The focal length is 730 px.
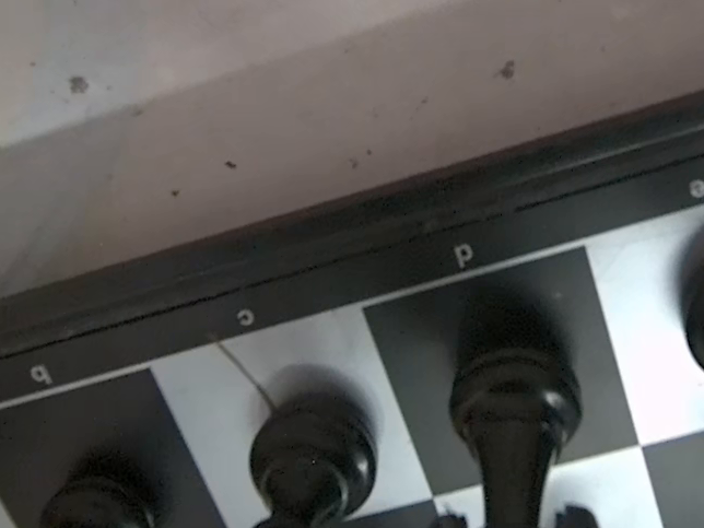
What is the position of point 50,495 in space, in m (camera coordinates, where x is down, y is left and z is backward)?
(0.035, 0.048, -0.146)

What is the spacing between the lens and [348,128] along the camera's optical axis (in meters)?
0.128

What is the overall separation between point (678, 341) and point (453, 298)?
3.6 centimetres

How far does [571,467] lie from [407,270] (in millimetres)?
42

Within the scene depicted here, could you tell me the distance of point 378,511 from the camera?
0.134 meters

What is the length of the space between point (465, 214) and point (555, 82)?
29 mm

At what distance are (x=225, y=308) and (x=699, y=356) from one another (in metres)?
0.072

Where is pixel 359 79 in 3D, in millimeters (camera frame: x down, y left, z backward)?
(-29, -2, -123)

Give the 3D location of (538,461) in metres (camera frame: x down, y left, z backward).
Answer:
(0.024, -0.025, -0.099)

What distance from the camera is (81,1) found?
12.9 cm

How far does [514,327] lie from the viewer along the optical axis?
0.114 meters

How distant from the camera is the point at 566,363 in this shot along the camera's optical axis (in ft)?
0.358

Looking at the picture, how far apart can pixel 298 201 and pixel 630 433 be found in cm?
6.7

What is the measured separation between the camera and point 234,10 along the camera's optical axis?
0.123 m

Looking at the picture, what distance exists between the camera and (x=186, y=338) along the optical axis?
0.416 feet

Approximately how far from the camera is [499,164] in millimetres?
103

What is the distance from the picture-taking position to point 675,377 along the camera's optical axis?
112mm

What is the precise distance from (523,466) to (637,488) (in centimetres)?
3.6
